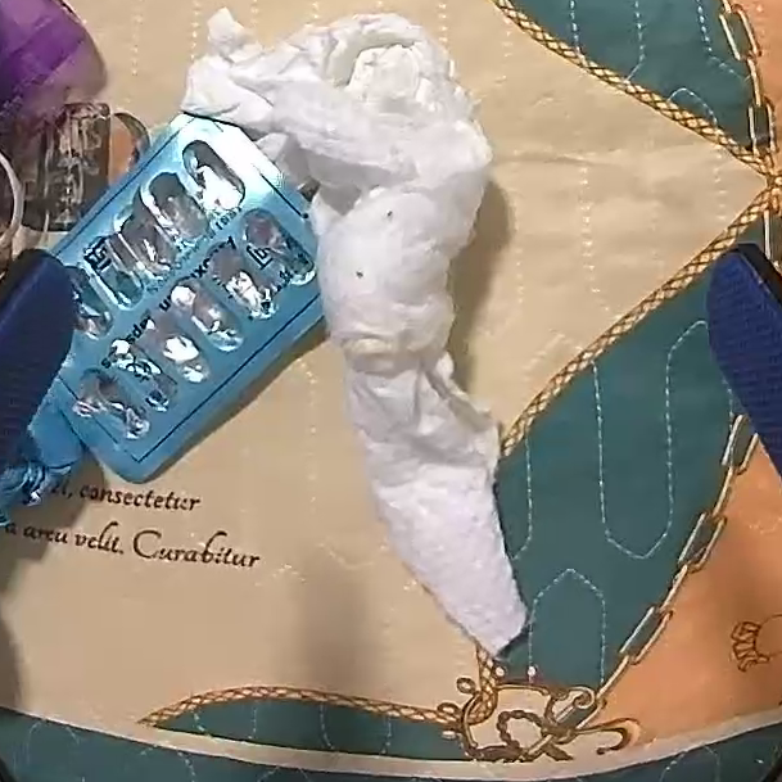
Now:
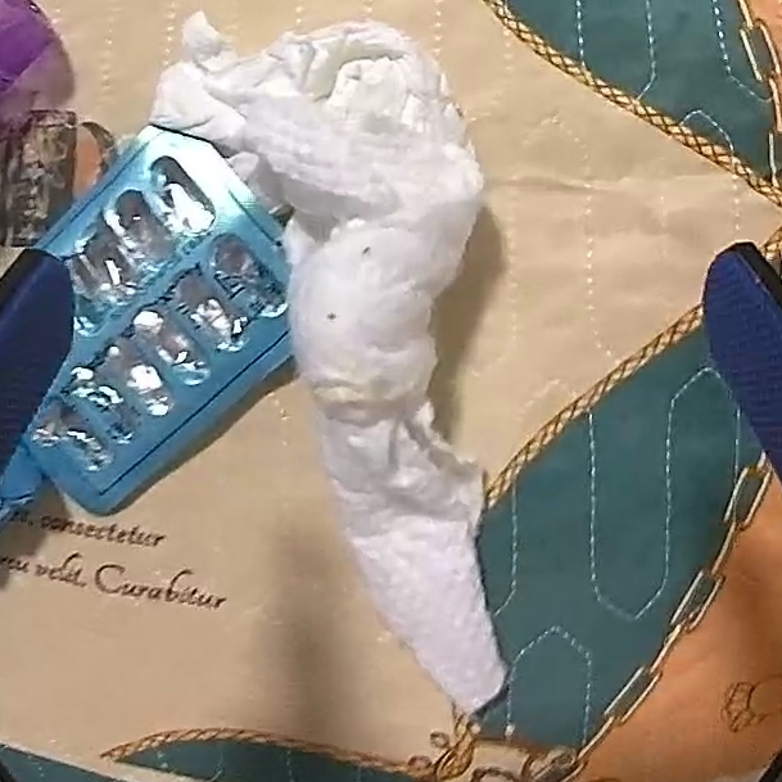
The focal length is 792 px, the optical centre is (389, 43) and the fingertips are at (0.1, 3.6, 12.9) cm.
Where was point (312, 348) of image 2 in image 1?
[341, 306]
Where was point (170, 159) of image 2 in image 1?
[201, 143]
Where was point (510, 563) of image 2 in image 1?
[526, 508]
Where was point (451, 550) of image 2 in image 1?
[470, 496]
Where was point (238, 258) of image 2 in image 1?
[267, 232]
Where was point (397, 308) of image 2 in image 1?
[418, 268]
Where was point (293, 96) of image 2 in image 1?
[315, 82]
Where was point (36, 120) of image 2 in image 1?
[70, 112]
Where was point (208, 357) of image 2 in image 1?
[241, 325]
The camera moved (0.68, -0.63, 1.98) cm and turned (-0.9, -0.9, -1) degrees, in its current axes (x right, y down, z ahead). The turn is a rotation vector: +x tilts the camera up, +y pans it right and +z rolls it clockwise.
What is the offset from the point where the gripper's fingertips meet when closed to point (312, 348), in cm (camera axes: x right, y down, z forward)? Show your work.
In image 1: (341, 306)
Lens distortion: too large to triangulate
Depth by eye ~ 15.6 cm
Right of the camera ~ -1.6 cm
Down from the camera ~ 6.4 cm
Offset = (right, down, depth) - fingertips = (-1.6, 6.4, 15.6) - (0.1, 3.6, 12.9) = (-1.7, 2.8, 2.7) cm
If I closed now, would that point be between the fingertips? no
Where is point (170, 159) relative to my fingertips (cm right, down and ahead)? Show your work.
In image 1: (201, 143)
Lens distortion: small
Corrected for the turn = (201, 143) rotated by (0.9, 0.9, 1) degrees = (213, 127)
Disparity in x = 213 - 170 = 43 px
Pixels from centre = 213 - 389 = -176 px
Depth = (focal length * move right - pixels from centre * move ahead) / disparity = (792 * 0.68 - (-176) * 1.98) / 43 = (538.56 - (-348.48)) / 43 = 887.04 / 43 = 20.6 cm
Right of the camera ~ -5.9 cm
Down from the camera ~ 3.1 cm
Offset = (right, down, depth) - fingertips = (-5.9, 3.1, 20.6) - (0.1, 3.6, 12.9) = (-6.0, -0.5, 7.7) cm
If I closed now, would that point be between the fingertips? no
